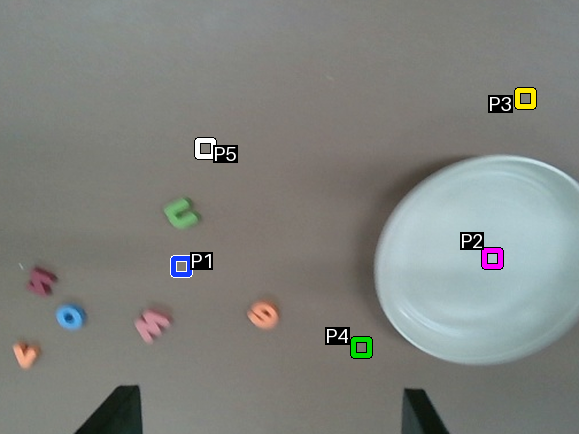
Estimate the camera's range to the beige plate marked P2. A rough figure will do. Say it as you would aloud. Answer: forty centimetres
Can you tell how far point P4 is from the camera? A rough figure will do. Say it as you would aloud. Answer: forty-four centimetres
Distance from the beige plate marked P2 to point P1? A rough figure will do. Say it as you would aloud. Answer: twenty-nine centimetres
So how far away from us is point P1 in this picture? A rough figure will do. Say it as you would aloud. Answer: forty-three centimetres
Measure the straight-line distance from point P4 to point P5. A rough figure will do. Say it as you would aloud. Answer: twenty-four centimetres
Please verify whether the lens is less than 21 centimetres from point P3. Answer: no
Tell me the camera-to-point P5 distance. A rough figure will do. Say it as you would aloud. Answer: thirty-nine centimetres
